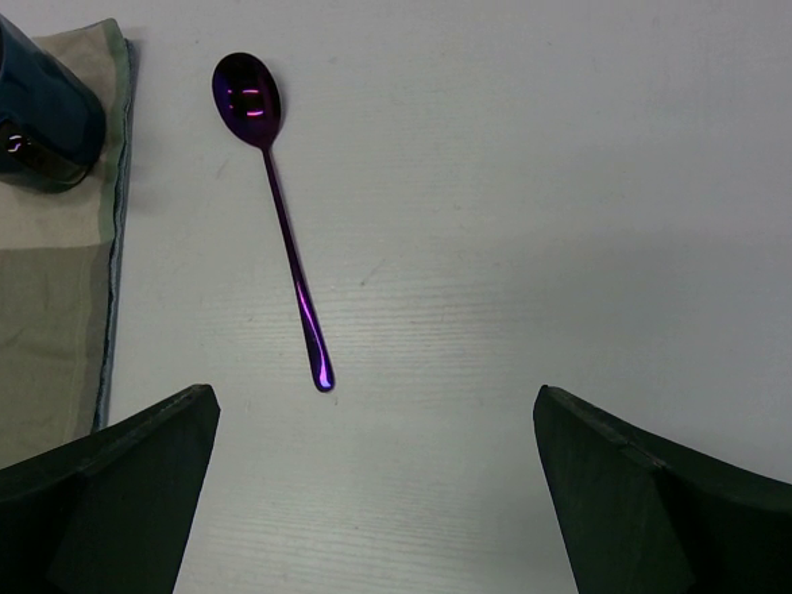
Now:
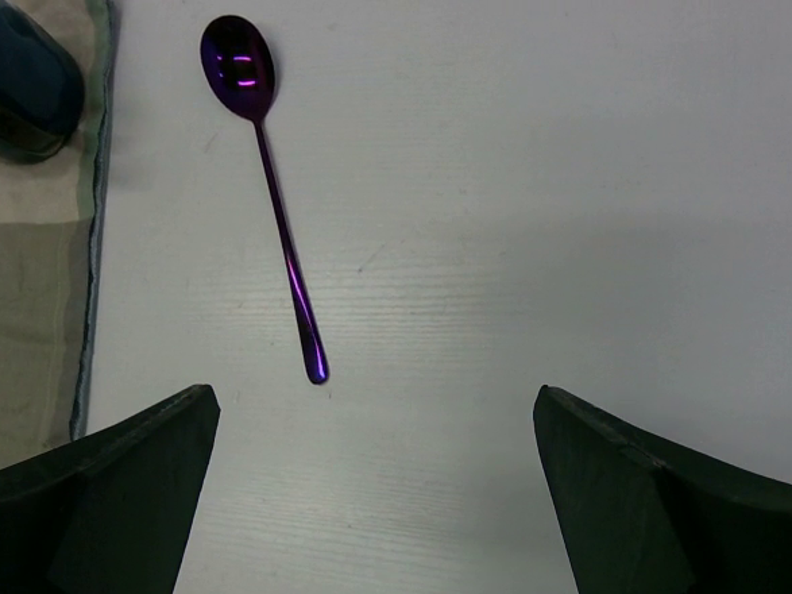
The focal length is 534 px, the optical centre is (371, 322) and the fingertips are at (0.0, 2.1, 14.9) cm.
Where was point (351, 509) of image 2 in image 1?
[358, 511]
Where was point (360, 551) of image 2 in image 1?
[367, 552]
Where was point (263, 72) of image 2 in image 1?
[270, 103]
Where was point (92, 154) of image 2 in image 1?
[112, 182]
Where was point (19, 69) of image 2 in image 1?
[48, 107]
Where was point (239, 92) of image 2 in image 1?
[248, 122]
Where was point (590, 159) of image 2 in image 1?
[579, 176]
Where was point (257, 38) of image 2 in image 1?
[264, 72]
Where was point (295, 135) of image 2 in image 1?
[300, 159]
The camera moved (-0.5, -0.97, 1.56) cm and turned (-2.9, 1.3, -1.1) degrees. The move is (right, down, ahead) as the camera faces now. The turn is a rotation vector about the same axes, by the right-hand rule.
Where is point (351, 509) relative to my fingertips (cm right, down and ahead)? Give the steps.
Match in image 1: (358, 511)
Lens distortion: small
With the camera's turn undone = (358, 511) rotated by (2.9, -1.3, 1.1) degrees = (343, 481)
Disparity in y = 481 - 509 = -28 px
Pixels from centre = 481 - 322 = 159 px
Depth = (focal length * move down - pixels from centre * move ahead) / disparity = (534 * (-0.97) - 159 * 1.56) / (-28) = (-517.98 - 248.04) / (-28) = -766.02 / (-28) = 27.4 cm
Right of the camera = (x - centre x) * depth / focal length = (351 - 371) * 27.4 / 534 = -1.0 cm
Down from the camera = (y - centre y) * depth / focal length = (509 - 322) * 27.4 / 534 = 9.6 cm
Offset = (right, down, depth) - fingertips = (-1.0, 9.6, 27.4) - (0.0, 2.1, 14.9) = (-1.0, 7.5, 12.5) cm
Would the fingertips close on that exact spot? no
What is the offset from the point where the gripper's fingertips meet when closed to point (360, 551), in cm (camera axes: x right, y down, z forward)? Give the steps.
Match in image 1: (367, 552)
Lens distortion: small
With the camera's turn undone = (367, 552) rotated by (2.9, -1.3, 1.1) degrees = (351, 520)
Disparity in y = 520 - 551 = -31 px
Pixels from centre = 520 - 322 = 198 px
Depth = (focal length * move down - pixels from centre * move ahead) / disparity = (534 * (-0.97) - 198 * 1.56) / (-31) = (-517.98 - 308.88) / (-31) = -826.86 / (-31) = 26.7 cm
Right of the camera ~ -0.5 cm
Down from the camera ~ 11.6 cm
Offset = (right, down, depth) - fingertips = (-0.5, 11.6, 26.7) - (0.0, 2.1, 14.9) = (-0.5, 9.5, 11.8) cm
Would the fingertips close on that exact spot? no
